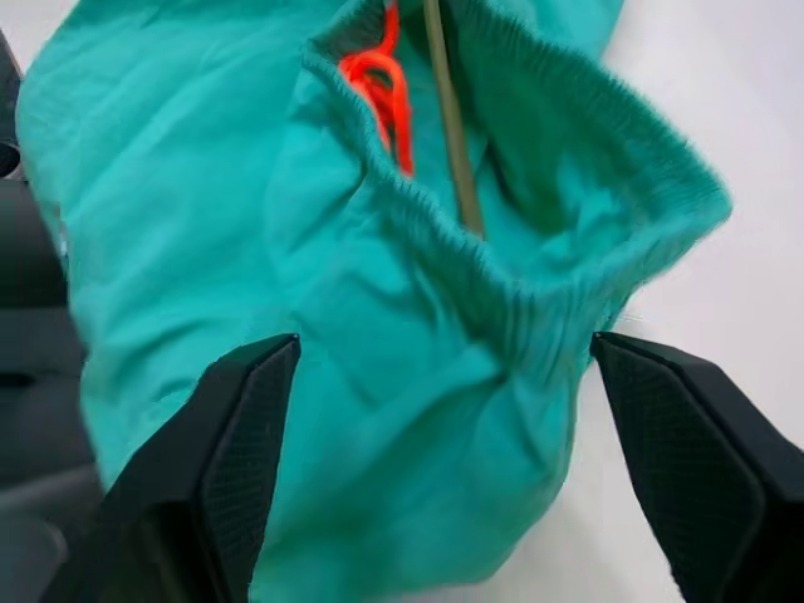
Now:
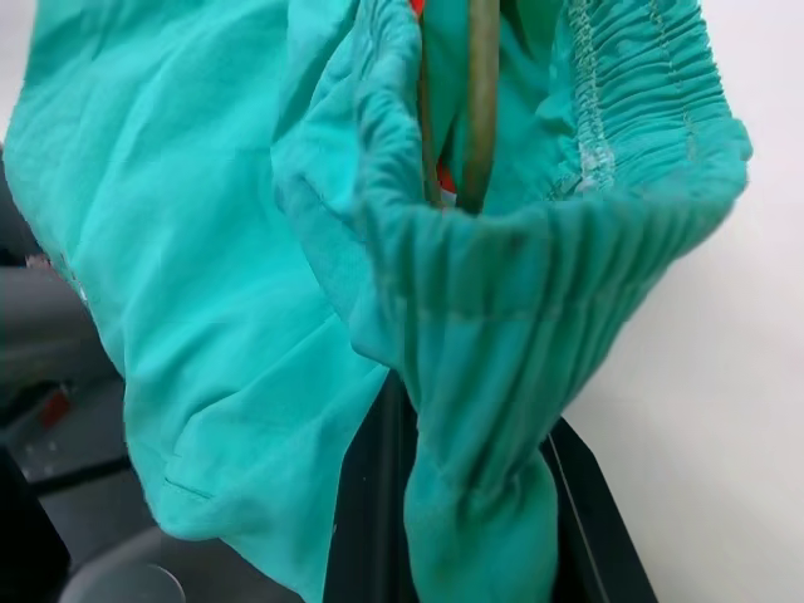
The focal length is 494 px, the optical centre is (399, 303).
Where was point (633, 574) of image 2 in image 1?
on the gripper
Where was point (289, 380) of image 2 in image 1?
hidden
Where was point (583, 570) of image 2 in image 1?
on the gripper
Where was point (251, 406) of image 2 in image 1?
hidden
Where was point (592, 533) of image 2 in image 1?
on the gripper
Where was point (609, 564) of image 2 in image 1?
on the gripper
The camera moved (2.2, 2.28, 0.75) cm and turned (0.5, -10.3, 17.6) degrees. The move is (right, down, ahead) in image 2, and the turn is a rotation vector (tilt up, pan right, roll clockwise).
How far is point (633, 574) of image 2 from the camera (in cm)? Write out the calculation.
In image 1: it moves with the camera, so can't triangulate
Depth ≈ 5.6 cm
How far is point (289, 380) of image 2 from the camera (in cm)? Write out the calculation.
In image 1: hidden, so can't triangulate
Depth ≈ 11.0 cm
